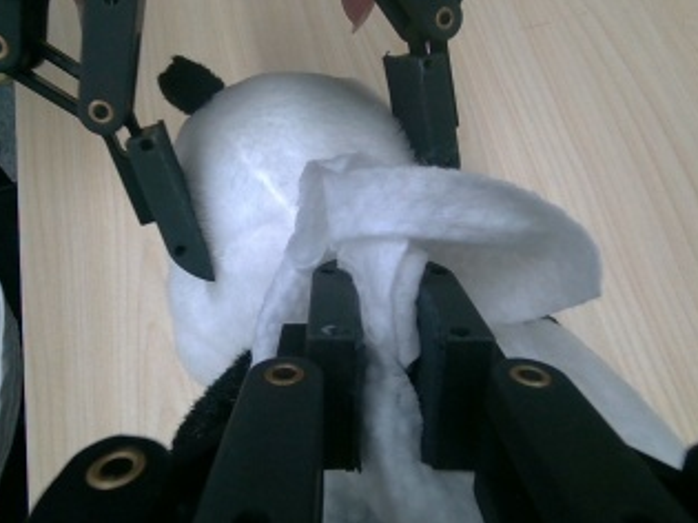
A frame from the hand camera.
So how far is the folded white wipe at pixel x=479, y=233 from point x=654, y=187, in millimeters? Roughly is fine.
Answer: 229
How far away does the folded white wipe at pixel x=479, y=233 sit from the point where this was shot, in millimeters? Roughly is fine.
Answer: 97
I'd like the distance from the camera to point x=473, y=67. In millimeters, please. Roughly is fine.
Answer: 297
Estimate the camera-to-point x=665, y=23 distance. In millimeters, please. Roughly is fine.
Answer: 309
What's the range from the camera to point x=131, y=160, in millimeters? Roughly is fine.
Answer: 120
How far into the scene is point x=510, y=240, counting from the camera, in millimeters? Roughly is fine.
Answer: 100
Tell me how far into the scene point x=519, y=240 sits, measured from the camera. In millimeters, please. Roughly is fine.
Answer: 101
